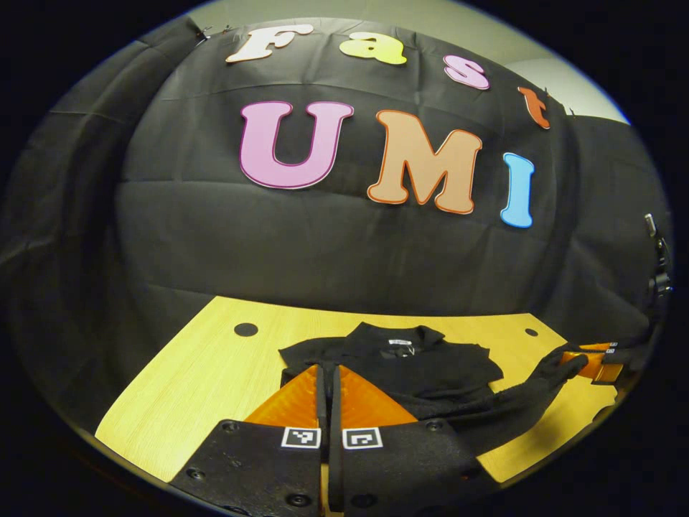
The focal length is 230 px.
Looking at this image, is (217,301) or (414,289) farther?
(414,289)

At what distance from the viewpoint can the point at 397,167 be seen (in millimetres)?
548

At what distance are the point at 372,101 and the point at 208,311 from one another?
745mm

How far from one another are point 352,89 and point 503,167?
0.554 meters

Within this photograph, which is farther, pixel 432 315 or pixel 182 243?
pixel 432 315

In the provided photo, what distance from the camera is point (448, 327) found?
0.595 m

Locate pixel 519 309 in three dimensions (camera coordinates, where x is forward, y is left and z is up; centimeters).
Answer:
(75.5, -77.0, -24.9)

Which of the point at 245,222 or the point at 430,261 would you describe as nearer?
the point at 245,222

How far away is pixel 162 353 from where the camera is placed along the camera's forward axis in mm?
270

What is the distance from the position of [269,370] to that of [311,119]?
0.655 m

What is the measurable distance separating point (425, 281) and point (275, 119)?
69.1cm

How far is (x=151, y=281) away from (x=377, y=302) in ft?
2.352

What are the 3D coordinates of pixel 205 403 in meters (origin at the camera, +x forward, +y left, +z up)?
(0.209, 0.190, -0.230)

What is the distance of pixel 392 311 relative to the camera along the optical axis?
0.678m

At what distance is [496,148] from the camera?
21.58 inches

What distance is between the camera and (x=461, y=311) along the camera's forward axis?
0.715 metres

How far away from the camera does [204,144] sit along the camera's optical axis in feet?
1.565

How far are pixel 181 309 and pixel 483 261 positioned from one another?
1.000 metres

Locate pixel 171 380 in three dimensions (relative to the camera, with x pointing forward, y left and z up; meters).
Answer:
(0.223, 0.264, -0.214)

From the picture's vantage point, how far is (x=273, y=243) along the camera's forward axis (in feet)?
1.873

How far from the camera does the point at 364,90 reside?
18.59 inches
